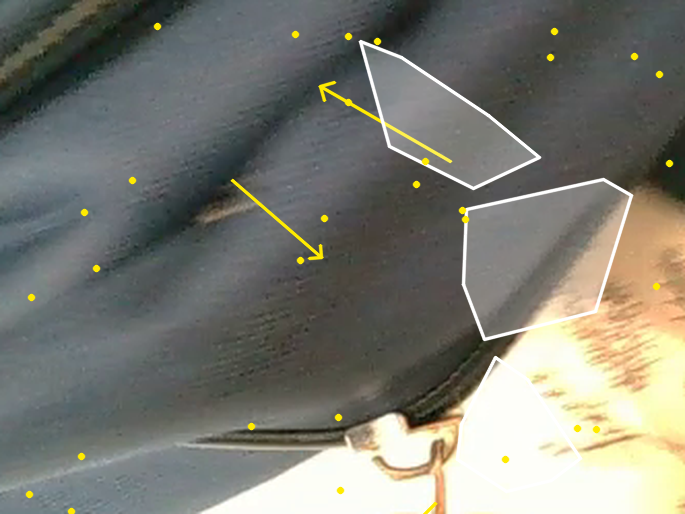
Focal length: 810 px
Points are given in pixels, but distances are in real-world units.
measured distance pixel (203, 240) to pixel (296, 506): 8cm
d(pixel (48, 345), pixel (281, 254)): 3cm
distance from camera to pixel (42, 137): 8cm
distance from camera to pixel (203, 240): 8cm
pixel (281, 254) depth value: 8cm
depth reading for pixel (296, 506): 15cm
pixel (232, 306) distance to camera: 8cm
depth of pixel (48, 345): 9cm
